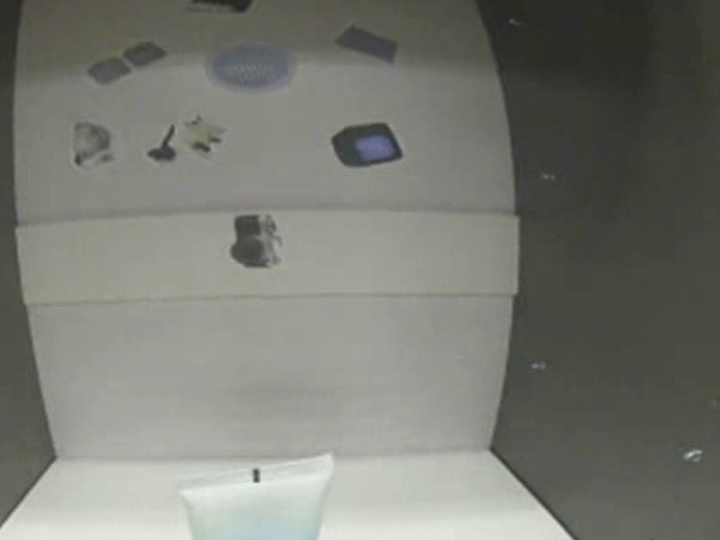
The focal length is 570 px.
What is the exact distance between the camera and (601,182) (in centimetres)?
30.4

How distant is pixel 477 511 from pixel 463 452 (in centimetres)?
9.1

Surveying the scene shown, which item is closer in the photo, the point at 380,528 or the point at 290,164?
the point at 380,528

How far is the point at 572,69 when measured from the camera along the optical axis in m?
0.314

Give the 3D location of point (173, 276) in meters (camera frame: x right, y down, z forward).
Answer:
(-0.134, 0.003, 0.396)

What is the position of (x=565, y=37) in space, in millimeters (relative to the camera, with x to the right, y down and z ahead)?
(137, -172, 312)

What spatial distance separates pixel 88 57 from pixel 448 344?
375 mm

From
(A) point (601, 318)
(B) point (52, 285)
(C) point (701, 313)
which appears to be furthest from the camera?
(B) point (52, 285)

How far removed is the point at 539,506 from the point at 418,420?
127mm

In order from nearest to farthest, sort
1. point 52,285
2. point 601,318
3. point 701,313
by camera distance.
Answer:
point 701,313, point 601,318, point 52,285

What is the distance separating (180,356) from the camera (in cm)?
40.1

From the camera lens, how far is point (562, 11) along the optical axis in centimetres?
30.5

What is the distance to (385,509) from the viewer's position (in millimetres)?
354

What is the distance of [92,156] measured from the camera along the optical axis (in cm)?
38.2

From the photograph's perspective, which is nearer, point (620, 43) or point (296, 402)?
point (620, 43)

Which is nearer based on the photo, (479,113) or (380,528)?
(380,528)

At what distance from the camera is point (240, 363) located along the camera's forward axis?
0.410 metres

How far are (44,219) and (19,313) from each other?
84 millimetres

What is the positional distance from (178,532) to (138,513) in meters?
0.037

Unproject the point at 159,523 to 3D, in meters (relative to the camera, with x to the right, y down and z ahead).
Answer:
(-0.126, 0.188, 0.315)

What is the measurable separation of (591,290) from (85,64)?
0.394m

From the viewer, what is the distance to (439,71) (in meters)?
0.418

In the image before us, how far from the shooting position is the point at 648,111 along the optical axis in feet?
0.825
